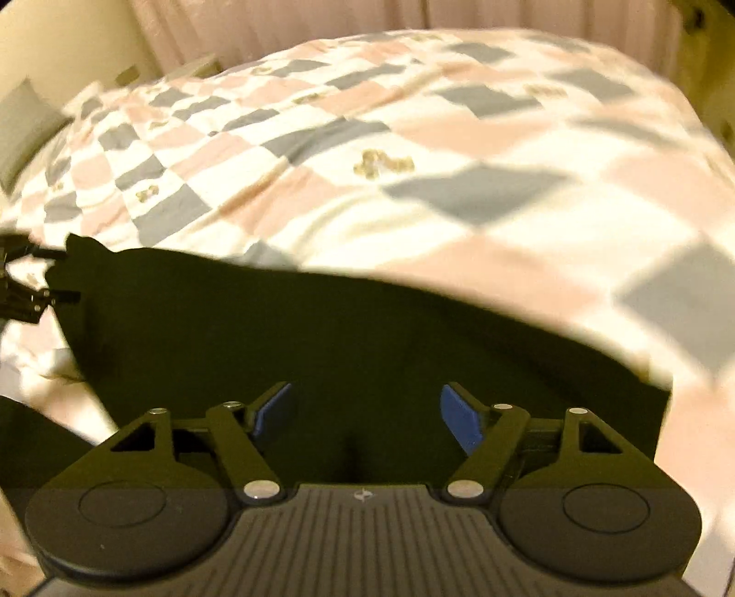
The estimated depth of the point at 238,224 from the camera is 41 cm.
From the viewpoint of this photo, the checkered quilt at 413,152 is 42 cm away.
The point at 131,116 appears at a camera distance of 75 cm.
The point at 133,177 sits 60 cm from the camera.
Between the point at 238,224 and the checkered quilt at 413,152, the distance is 25 cm.
From the viewpoint of this photo, the point at 601,153 is 29 cm away.
